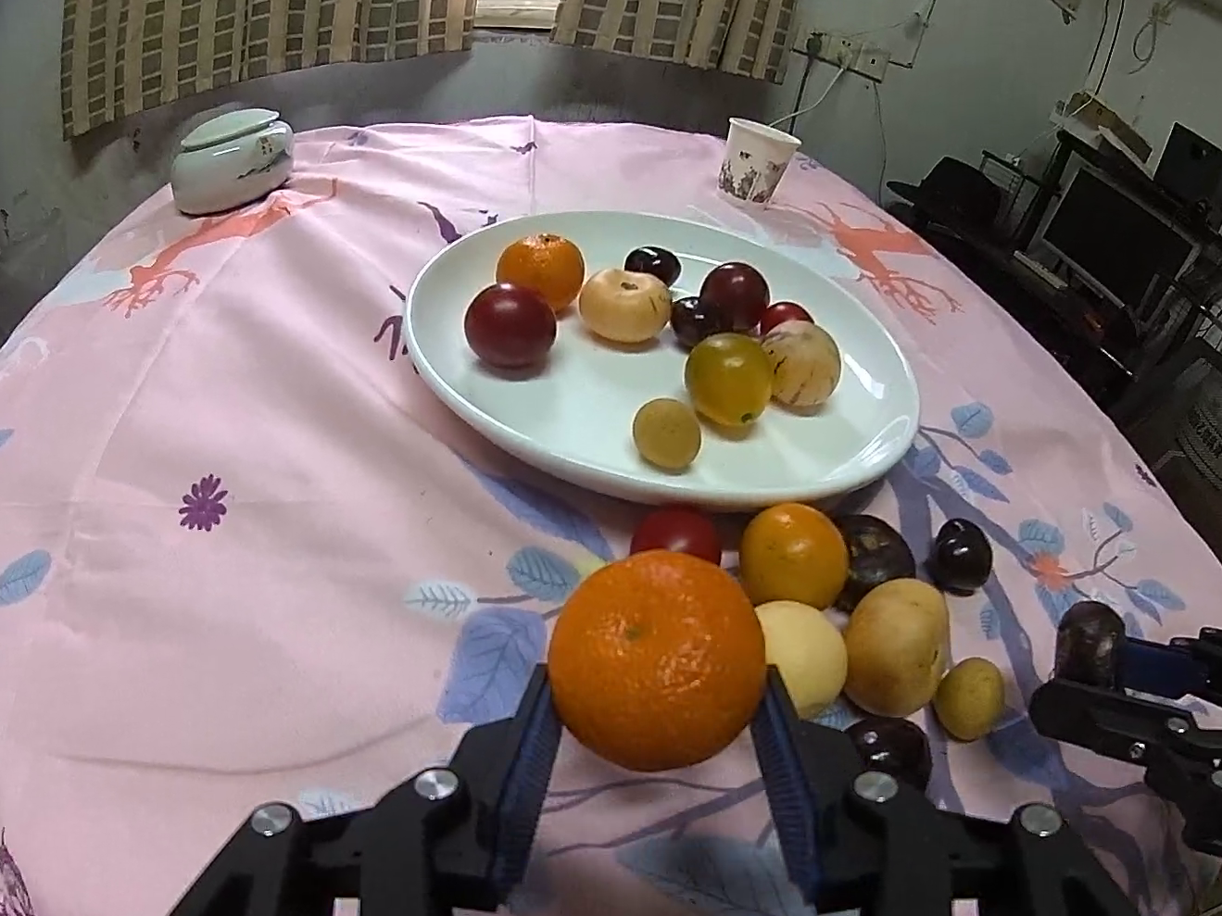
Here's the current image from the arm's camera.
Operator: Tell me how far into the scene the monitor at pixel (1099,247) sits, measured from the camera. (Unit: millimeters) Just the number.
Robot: 998
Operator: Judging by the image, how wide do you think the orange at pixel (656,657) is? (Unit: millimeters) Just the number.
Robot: 42
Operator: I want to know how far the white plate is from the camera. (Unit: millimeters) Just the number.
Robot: 234
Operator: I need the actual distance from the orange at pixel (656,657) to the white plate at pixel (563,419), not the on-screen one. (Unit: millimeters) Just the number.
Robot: 156
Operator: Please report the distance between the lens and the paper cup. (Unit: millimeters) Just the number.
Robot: 435
